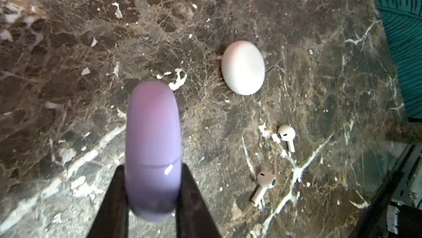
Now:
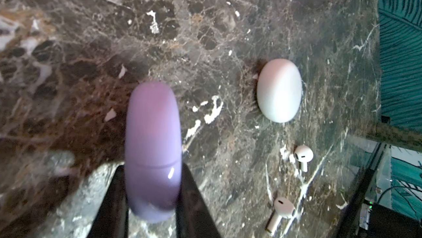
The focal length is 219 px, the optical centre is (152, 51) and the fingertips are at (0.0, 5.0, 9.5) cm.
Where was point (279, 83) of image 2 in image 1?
[237, 59]
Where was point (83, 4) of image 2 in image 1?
out of view
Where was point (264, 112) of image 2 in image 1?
[230, 86]
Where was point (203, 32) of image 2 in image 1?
[161, 19]
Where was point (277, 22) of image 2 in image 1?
[239, 13]
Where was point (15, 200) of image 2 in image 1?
[18, 118]
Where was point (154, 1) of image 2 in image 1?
out of view
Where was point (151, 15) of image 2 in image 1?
[116, 5]
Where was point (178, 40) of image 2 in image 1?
[139, 24]
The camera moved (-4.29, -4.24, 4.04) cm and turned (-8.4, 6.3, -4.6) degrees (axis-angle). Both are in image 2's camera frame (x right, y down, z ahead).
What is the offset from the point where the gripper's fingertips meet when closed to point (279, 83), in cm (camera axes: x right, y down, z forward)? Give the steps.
Match in image 1: (237, 59)
Lens distortion: small
With the camera's turn undone = (237, 59) rotated by (8.4, -6.3, 4.6) degrees = (211, 33)
Shift in x = 211 - 279 = -68 px
Pixels from centre = 211 - 152 = 59 px
Depth = (focal length * move right - pixels from centre * move ahead) / shift = (219 * (-4.29) - 59 * 4.04) / (-68) = (-939.51 - 238.36) / (-68) = -1177.87 / (-68) = 17.3 cm
Right of the camera = (x - centre x) * depth / focal length = (279 - 152) * 17.3 / 219 = 10.0 cm
Down from the camera = (y - centre y) * depth / focal length = (83 - 51) * 17.3 / 219 = 2.5 cm
Offset = (right, down, depth) - fingertips = (10.0, 2.5, 17.3) - (0.0, 5.0, 9.5) = (10.0, -2.5, 7.8) cm
Would the fingertips close on that exact spot? no
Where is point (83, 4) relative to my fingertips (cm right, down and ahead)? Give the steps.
Match in image 1: out of view, so can't triangulate
Depth by eye ~ 9.9 cm
Right of the camera = (x - centre x) * depth / focal length = (83 - 152) * 9.9 / 219 = -3.1 cm
Down from the camera = (y - centre y) * depth / focal length = (4 - 51) * 9.9 / 219 = -2.1 cm
Offset = (right, down, depth) - fingertips = (-3.1, -2.1, 9.9) - (0.0, 5.0, 9.5) = (-3.1, -7.1, 0.4) cm
Would the fingertips close on that exact spot? no
